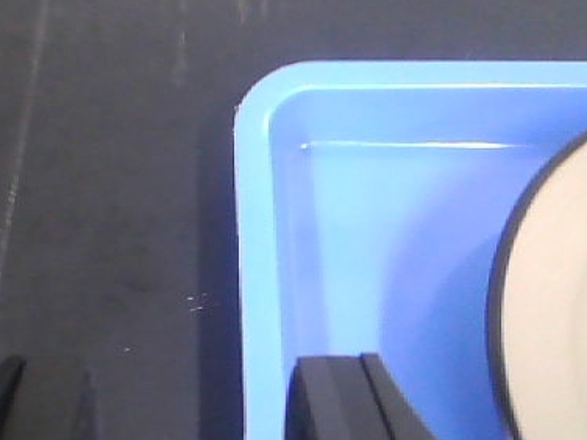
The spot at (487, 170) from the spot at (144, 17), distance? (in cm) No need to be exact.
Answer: 18 cm
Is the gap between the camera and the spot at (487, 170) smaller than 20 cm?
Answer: no
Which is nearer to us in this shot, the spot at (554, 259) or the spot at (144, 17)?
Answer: the spot at (554, 259)
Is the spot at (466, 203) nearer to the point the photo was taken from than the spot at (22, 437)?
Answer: no
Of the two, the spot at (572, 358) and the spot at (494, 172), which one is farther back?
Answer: the spot at (494, 172)
